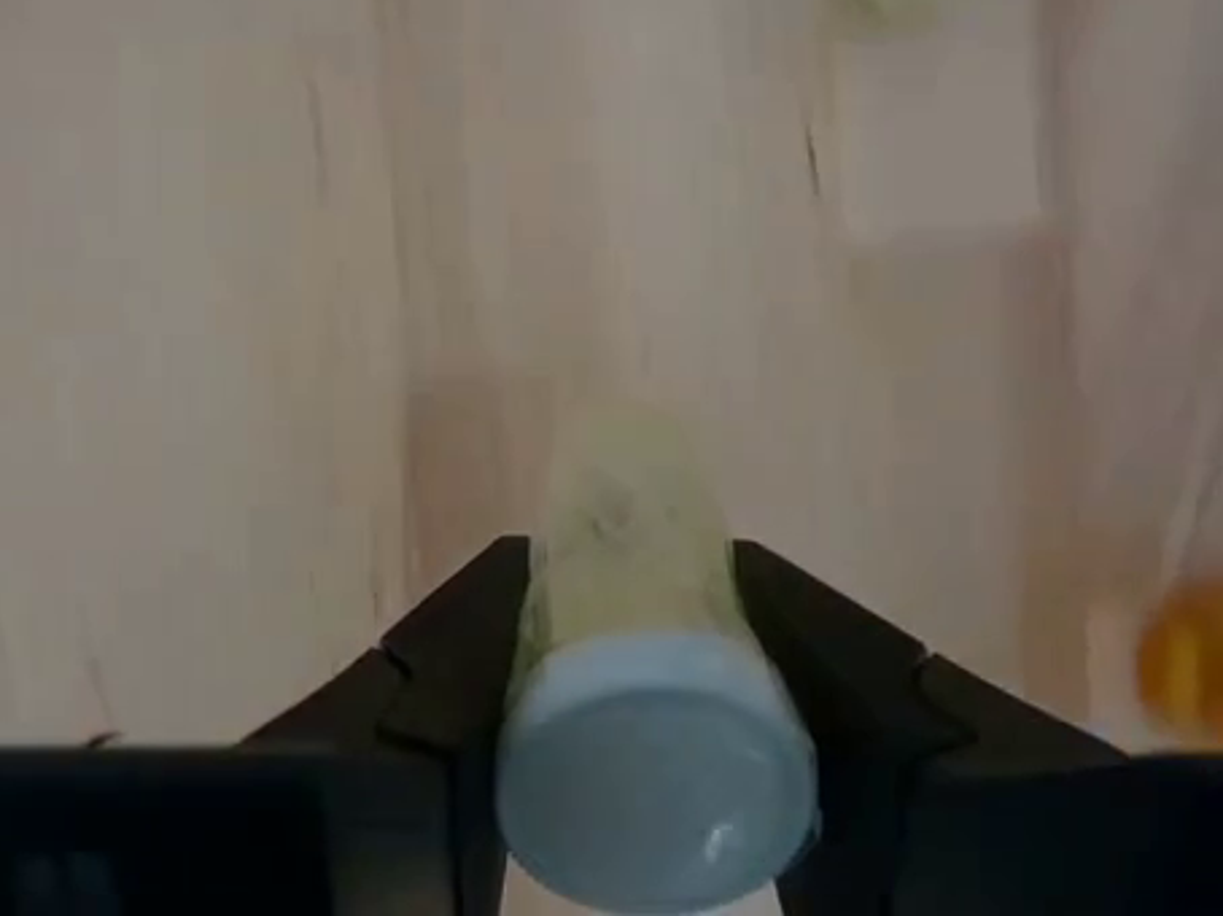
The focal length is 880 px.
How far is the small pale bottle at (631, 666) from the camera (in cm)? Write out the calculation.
Actual span ≈ 2.2 cm
Endpoints: (504, 718), (744, 621)
Apparent span = √((744 − 504)² + (718 − 621)²) = 259 px
Distance from the camera = focal length × actual span / apparent span = 880 × 2.2 / 259 = 7.5 cm
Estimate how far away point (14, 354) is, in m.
0.18
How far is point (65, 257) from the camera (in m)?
0.18
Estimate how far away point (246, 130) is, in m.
0.18
